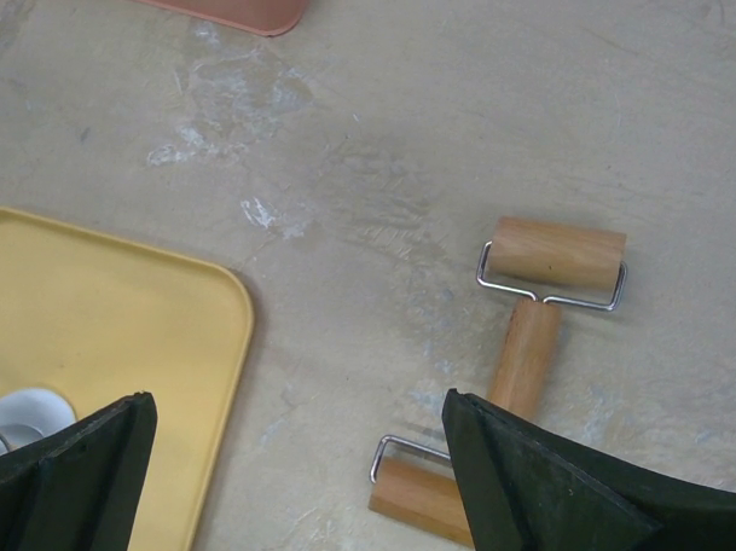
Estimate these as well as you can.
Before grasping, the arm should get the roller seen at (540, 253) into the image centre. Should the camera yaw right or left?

Right.

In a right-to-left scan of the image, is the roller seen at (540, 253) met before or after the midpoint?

Before.

